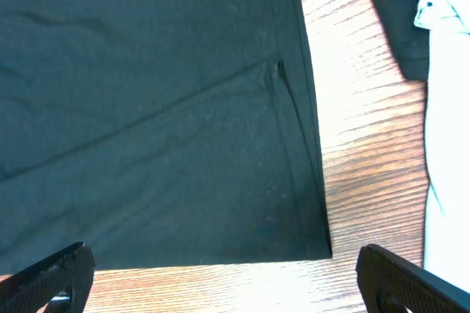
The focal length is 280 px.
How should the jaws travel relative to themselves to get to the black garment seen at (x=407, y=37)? right: 13.3 cm; up: 6.4 cm; forward: 15.2 cm
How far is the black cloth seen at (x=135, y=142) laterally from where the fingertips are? left: 9.3 cm
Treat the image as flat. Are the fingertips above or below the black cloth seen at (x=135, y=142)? below
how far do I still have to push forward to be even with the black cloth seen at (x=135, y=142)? 19.6 cm
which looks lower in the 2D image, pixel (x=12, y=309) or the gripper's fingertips pixel (x=12, y=309)
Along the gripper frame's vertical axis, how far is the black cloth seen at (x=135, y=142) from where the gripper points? down: 3.6 cm
